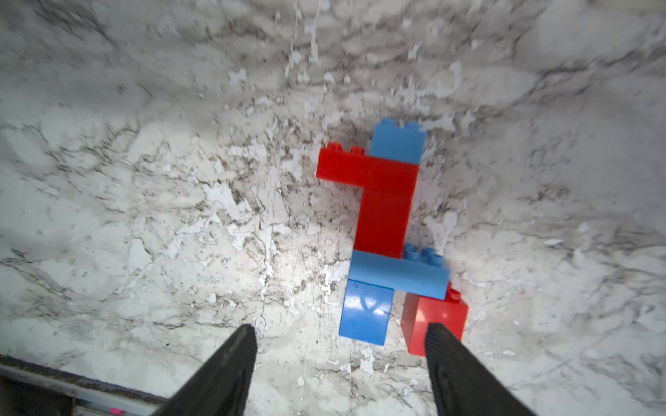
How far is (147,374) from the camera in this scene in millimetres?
215

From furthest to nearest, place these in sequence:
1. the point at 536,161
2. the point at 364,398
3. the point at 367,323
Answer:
1. the point at 364,398
2. the point at 536,161
3. the point at 367,323

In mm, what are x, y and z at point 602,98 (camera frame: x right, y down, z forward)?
(185, -70, 160)

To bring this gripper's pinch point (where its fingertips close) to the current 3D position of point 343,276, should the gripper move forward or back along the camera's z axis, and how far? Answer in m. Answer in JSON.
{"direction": "forward", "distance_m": 0.093}

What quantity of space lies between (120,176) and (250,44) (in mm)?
153

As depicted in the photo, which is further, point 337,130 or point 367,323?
point 337,130

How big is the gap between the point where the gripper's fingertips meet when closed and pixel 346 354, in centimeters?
11.7

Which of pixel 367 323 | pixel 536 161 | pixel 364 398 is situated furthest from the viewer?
pixel 364 398

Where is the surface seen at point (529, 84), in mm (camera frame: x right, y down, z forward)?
(137, -80, 164)

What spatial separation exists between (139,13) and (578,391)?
1.450 feet

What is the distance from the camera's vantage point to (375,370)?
7.57 inches

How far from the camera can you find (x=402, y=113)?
0.570ft

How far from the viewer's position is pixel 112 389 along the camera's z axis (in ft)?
0.728

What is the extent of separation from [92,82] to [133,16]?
0.204 ft

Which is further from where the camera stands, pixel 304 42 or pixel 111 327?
pixel 111 327

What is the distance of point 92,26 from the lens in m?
0.191

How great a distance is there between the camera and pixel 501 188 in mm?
172

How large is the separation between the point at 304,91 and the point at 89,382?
32.5 cm

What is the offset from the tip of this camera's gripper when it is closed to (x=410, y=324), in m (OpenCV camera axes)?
(0.049, 0.022, 0.059)

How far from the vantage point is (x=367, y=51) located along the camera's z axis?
0.172 m

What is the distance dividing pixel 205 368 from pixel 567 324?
242 millimetres

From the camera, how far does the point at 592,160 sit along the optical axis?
0.164 m

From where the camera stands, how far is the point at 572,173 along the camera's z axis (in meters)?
0.166

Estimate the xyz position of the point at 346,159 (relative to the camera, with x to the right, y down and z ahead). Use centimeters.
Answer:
(0.7, -2.7, 14.4)

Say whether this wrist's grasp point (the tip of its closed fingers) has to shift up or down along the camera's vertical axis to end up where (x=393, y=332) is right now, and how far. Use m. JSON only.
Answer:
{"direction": "down", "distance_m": 0.044}

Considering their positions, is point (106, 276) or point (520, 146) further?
point (106, 276)

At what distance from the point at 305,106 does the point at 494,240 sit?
17.1 centimetres
